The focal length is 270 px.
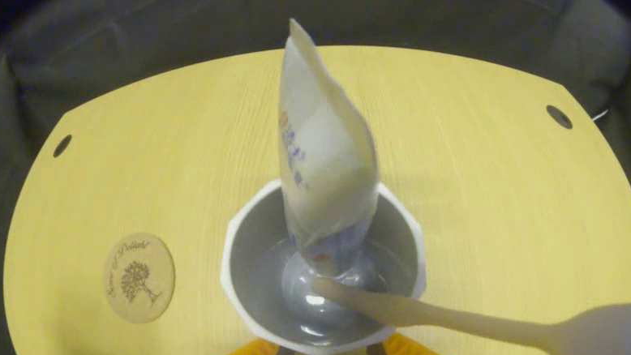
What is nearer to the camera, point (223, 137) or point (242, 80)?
point (223, 137)

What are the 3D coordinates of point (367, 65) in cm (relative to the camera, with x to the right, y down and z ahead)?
(6.6, -17.4, 32.4)

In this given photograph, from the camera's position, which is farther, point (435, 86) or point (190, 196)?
point (435, 86)

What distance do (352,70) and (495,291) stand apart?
1.014 ft

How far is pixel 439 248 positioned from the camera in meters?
0.17

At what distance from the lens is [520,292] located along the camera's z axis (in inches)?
5.69

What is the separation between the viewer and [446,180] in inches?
8.27

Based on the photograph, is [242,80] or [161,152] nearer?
[161,152]

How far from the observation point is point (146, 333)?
0.14m

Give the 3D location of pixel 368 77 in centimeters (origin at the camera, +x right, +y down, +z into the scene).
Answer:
(6.2, -14.3, 30.5)

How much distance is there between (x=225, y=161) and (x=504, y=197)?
0.25 metres

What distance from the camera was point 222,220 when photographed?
0.20 meters

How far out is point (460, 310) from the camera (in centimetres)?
14.4

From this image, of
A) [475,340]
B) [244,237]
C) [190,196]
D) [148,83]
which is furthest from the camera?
[148,83]

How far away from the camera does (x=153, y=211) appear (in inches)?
8.33

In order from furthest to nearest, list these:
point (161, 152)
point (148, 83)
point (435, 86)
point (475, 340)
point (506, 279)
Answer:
point (148, 83) → point (435, 86) → point (161, 152) → point (506, 279) → point (475, 340)

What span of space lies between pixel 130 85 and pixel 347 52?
38.6 centimetres

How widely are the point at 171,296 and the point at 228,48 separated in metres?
0.51

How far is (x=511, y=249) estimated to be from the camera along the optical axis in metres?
0.17

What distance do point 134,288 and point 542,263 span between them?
352 mm

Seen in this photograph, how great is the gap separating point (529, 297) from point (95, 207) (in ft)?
1.43

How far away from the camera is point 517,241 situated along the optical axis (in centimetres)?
17.1

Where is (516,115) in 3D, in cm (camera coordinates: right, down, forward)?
(25.0, -11.0, 26.6)
